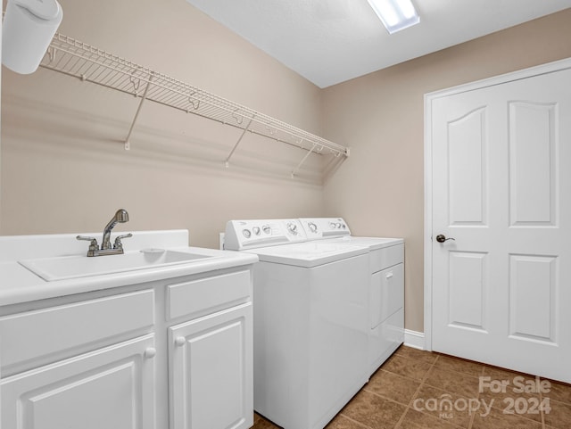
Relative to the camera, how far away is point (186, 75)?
182 cm

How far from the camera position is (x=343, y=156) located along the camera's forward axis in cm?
288

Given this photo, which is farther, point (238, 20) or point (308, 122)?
point (308, 122)

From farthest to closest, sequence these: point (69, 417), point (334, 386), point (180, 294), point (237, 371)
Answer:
point (334, 386) > point (237, 371) > point (180, 294) > point (69, 417)

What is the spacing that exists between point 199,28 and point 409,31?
56.2 inches

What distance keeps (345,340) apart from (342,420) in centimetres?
40

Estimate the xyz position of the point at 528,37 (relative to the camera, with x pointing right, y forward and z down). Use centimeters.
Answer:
(163, 202, -119)

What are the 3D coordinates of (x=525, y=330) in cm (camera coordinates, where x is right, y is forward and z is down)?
(160, 202, 77)

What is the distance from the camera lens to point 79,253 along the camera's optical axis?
1351 millimetres

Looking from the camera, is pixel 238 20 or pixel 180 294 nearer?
pixel 180 294

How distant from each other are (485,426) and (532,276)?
102cm

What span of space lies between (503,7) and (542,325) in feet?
6.70

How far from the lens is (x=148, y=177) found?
5.41ft

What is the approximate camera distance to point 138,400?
98 cm

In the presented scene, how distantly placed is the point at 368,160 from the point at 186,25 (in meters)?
1.74

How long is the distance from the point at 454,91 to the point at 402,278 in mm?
1505

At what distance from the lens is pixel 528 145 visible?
6.57ft

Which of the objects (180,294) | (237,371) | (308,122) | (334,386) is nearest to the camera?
(180,294)

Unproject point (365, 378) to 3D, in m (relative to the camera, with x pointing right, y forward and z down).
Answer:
(0.50, 1.88, 1.02)

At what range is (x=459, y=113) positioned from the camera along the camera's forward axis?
7.40 feet

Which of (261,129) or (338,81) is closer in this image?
(261,129)

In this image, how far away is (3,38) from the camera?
2.28 feet

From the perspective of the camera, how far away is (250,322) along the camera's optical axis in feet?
4.46
